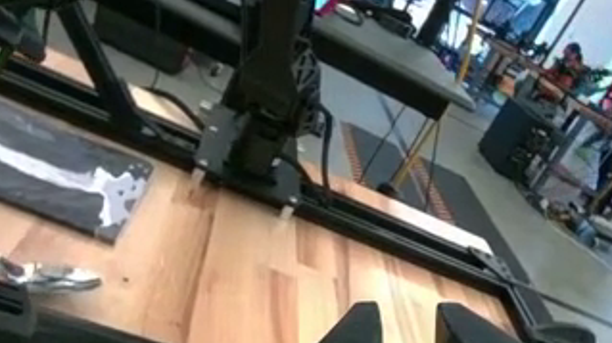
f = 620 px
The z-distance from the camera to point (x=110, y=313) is 45.6 cm.
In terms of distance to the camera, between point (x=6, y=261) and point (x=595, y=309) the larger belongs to point (x=595, y=309).
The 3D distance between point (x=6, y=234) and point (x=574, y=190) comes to 480.1 cm.
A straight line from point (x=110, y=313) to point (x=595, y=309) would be 352.9 cm long.
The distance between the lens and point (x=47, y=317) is 39.6 cm.
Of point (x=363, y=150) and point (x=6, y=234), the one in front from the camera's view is point (x=6, y=234).
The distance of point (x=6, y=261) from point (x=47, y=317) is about 7.7 cm.
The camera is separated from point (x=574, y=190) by 468.0 cm.
